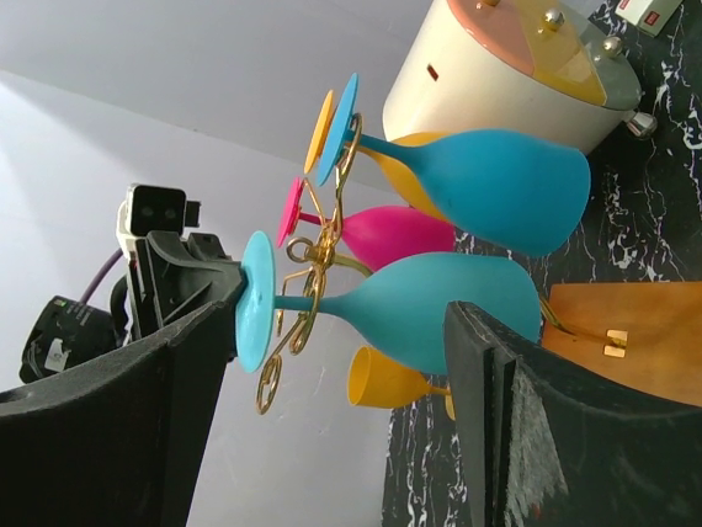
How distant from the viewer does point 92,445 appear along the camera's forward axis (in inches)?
2.77

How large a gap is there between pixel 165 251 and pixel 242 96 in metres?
0.702

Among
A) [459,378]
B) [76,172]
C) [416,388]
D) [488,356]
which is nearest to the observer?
[488,356]

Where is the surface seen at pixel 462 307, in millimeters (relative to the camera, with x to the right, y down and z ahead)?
(31, 12, 135)

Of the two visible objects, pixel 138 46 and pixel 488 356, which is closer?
pixel 488 356

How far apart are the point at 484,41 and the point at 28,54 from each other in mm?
906

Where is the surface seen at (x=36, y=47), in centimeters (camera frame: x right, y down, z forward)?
(-58.8, -40.4, 90.4)

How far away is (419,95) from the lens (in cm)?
50.8

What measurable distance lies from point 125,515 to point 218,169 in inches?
40.08

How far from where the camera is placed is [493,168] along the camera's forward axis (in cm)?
30.8

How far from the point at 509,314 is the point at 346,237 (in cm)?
23.8

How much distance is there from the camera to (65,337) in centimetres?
36.3

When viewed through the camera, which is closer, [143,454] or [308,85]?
[143,454]

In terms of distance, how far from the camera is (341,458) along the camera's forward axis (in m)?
0.925

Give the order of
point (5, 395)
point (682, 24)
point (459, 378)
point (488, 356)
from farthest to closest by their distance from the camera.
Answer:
point (682, 24)
point (459, 378)
point (488, 356)
point (5, 395)

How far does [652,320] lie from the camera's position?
0.423 m

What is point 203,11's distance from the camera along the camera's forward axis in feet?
2.596

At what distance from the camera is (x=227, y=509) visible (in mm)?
833

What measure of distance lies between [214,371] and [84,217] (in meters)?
0.915

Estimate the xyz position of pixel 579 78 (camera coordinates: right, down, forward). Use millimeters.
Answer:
(218, -177, 450)

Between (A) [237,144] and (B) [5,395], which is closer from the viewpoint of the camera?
(B) [5,395]

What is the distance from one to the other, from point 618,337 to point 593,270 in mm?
104

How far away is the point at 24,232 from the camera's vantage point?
87.0cm
